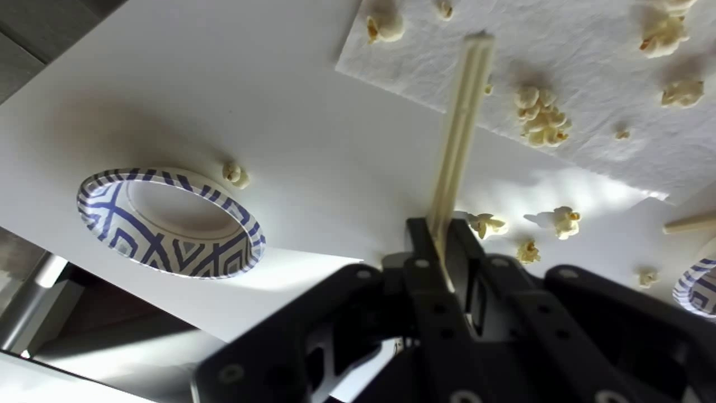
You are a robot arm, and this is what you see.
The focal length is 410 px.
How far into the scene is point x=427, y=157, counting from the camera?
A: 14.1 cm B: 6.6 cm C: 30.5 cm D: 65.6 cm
C: 30.5 cm
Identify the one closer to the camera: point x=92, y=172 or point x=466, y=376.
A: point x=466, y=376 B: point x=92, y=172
A: point x=466, y=376
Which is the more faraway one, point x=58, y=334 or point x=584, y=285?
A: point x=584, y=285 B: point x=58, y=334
B: point x=58, y=334
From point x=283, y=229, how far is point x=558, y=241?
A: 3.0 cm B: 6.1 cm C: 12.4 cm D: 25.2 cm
D: 25.2 cm
